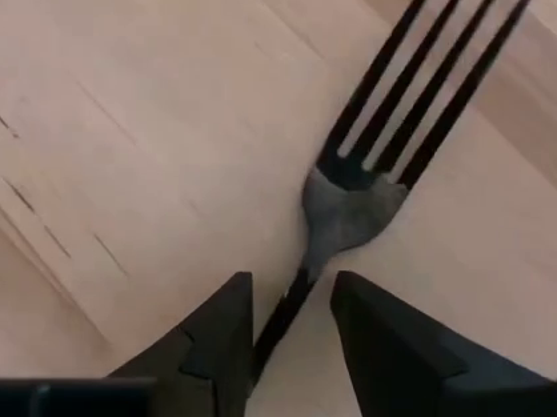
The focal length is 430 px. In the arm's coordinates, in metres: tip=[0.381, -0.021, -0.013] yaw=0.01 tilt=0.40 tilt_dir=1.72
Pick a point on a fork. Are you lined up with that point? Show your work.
Fork: pixel (353, 196)
Spot straight below the gripper: (303, 287)
Error right in the image: about 0.011 m
Error up in the image: about 0.023 m
Image right, in the arm's axes = (cos(yaw), sin(yaw)) = (cos(0.01), sin(0.01)) = (1.000, 0.010)
Image up, in the arm's axes = (-sin(yaw), cos(yaw)) = (-0.010, 1.000)
Move = error right * image right + error up * image up = 0.011 * (1.000, 0.010) + 0.023 * (-0.010, 1.000) = (0.011, 0.023) m
Goal = tip + move = (0.381, -0.021) + (0.011, 0.023) = (0.392, 0.002) m
Distance to move = sqrt(0.011^2 + 0.023^2) = 0.025 m
Lined up (within 0.02 m)? 0.025 >= 0.02, so no
